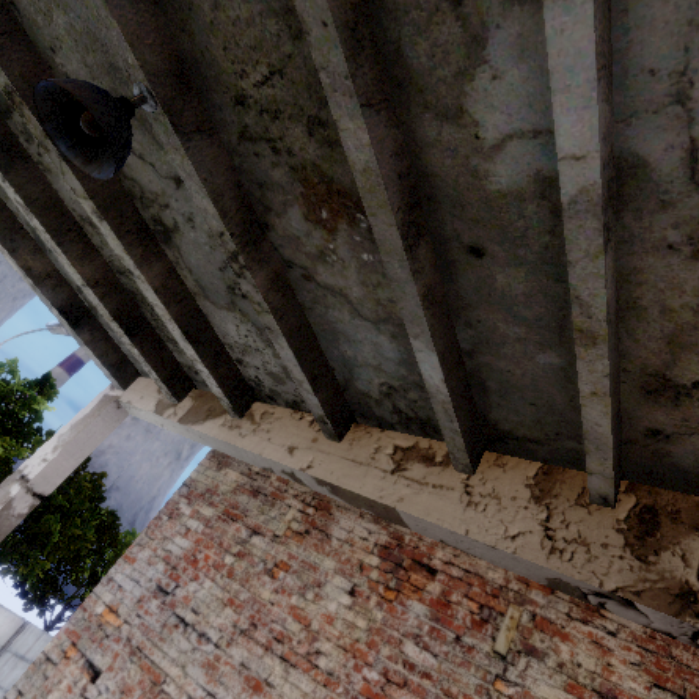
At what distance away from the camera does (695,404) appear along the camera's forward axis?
9.59ft

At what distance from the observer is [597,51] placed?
1671 millimetres

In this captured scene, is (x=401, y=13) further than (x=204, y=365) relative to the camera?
No

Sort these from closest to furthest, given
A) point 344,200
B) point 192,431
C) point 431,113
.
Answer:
point 431,113, point 344,200, point 192,431

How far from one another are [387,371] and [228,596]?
2.63 metres

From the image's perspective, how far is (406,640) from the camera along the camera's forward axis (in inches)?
163

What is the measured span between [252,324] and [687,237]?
133 inches

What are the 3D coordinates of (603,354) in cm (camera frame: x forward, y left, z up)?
(260, -133, -2)

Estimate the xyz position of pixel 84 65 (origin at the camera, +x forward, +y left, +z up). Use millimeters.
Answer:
(3210, 1767, 1899)

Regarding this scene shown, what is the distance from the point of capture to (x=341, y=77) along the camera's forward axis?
7.03 ft

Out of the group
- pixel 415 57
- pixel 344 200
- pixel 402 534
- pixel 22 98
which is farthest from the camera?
pixel 402 534

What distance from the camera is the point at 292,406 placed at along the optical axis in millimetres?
5313

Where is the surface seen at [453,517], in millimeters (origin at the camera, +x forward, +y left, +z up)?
(3876, -776, -1229)

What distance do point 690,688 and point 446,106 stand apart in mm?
3864

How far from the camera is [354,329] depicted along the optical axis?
3.91 meters

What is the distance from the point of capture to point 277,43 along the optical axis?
2.47m

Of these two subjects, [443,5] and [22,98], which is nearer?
[443,5]

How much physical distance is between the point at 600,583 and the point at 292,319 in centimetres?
271

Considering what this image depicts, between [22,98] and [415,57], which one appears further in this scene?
[22,98]

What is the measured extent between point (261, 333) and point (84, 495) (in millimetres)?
22039

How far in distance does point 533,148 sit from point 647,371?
1.52 metres

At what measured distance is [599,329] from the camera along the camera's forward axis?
2.50 metres

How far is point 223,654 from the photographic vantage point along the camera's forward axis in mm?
4545
